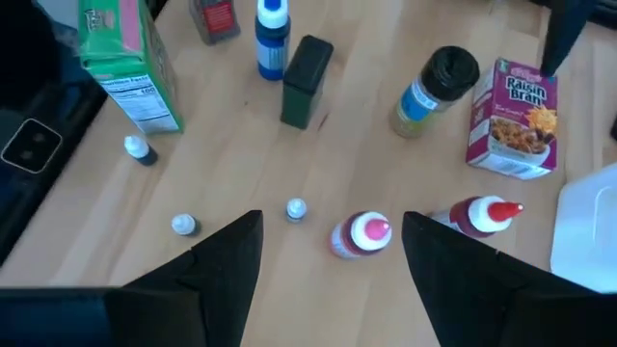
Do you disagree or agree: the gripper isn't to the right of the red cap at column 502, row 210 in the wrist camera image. agree
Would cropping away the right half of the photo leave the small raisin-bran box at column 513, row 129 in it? no
